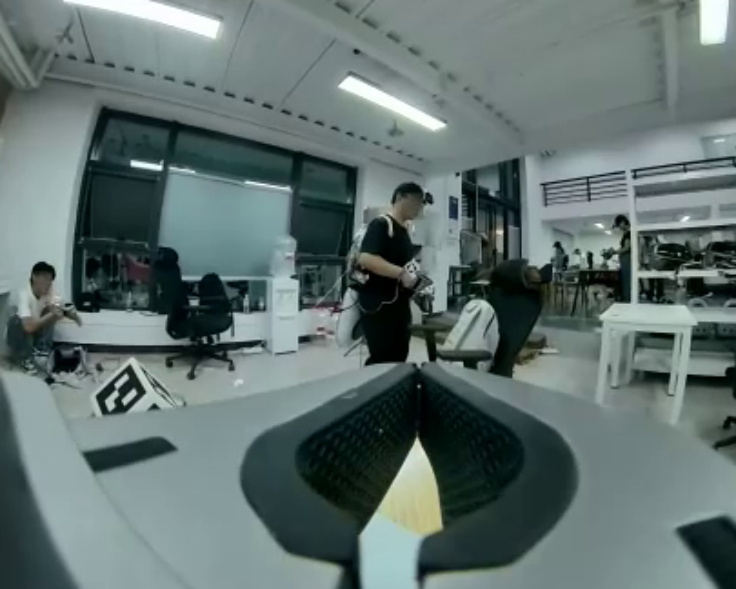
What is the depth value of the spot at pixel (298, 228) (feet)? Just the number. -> 14
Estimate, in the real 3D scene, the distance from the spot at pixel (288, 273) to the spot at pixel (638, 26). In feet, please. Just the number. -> 15
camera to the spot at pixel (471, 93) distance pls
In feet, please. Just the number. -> 8
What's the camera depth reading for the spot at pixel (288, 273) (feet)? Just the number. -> 12
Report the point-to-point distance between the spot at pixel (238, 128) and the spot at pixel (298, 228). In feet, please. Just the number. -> 6
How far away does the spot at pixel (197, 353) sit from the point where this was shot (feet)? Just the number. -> 10
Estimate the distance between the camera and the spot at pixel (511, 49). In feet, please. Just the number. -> 5
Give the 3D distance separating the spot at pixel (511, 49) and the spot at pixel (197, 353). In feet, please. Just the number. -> 15
